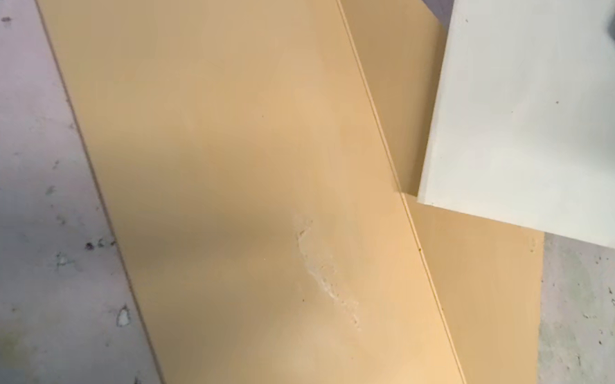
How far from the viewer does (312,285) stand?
0.550ft

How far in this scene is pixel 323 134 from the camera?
184mm

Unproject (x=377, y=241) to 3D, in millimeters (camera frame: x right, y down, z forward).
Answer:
(29, 20, 187)

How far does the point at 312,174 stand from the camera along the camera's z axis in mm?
178

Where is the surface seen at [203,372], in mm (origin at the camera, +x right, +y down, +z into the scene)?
(-30, 51, 144)

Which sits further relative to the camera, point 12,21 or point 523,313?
point 523,313

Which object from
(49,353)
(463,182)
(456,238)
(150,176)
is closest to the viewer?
(49,353)

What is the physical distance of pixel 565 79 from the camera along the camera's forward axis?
0.159 meters

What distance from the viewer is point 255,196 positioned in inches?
6.46

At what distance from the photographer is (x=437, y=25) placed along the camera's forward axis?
0.195 meters

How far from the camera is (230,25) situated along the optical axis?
174mm

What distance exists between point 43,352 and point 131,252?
3.1 centimetres

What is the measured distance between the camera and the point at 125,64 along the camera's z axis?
15.3 cm

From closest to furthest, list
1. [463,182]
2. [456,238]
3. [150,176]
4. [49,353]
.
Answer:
[49,353]
[150,176]
[463,182]
[456,238]

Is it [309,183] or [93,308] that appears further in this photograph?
[309,183]

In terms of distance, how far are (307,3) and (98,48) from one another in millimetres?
83

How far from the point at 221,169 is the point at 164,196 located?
2.0 cm

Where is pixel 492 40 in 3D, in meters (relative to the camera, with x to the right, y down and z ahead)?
(0.070, -0.052, 0.168)

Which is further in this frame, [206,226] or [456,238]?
[456,238]

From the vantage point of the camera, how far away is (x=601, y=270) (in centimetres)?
27.0

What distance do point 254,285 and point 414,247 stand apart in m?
0.075

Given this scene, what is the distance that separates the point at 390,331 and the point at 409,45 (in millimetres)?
113

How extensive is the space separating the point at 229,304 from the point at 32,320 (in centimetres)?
5.1
